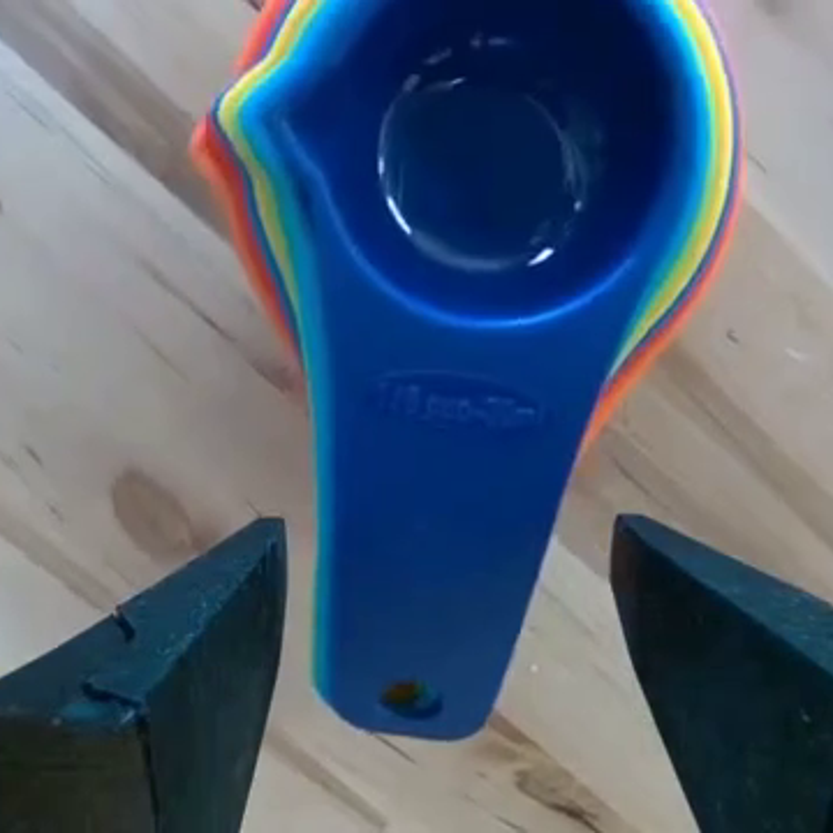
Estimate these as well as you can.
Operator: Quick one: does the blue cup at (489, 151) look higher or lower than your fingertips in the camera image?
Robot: higher
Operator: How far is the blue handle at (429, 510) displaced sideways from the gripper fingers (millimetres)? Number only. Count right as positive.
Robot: -4
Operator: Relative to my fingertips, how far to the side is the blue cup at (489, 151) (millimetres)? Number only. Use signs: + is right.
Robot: +5
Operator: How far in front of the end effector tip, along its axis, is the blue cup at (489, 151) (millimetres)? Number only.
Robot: 29
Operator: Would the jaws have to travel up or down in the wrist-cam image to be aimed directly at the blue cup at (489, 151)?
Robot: up
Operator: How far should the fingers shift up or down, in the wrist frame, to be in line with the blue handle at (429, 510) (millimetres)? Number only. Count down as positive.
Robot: -1
